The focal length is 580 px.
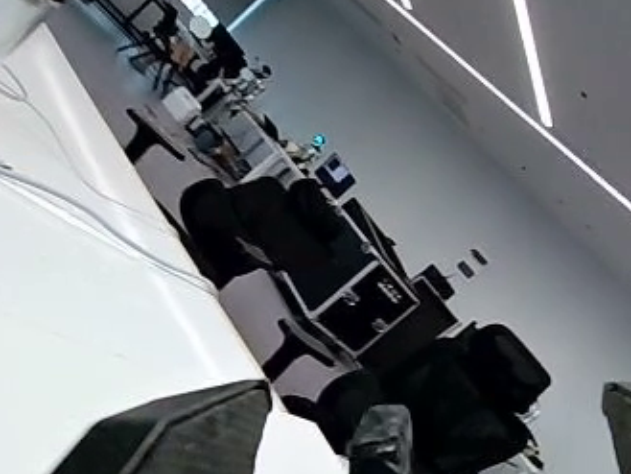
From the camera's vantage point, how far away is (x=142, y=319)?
63.0 cm

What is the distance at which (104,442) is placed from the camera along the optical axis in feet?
0.231

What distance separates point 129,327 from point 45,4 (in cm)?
29.8

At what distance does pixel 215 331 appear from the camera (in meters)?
0.764

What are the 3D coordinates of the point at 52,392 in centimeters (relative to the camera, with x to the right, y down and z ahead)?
(-17.6, 10.8, 42.5)

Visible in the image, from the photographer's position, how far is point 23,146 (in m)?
0.761

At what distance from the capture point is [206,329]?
0.746 metres

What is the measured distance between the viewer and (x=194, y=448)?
0.248 ft

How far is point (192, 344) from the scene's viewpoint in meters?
0.676

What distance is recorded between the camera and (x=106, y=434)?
0.072 m

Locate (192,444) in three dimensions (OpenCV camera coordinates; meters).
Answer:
(-0.016, 0.026, 0.075)

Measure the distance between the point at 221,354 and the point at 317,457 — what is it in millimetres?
171

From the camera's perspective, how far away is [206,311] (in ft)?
2.614

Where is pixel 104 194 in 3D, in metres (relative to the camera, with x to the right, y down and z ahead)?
(-0.262, -0.046, 0.837)
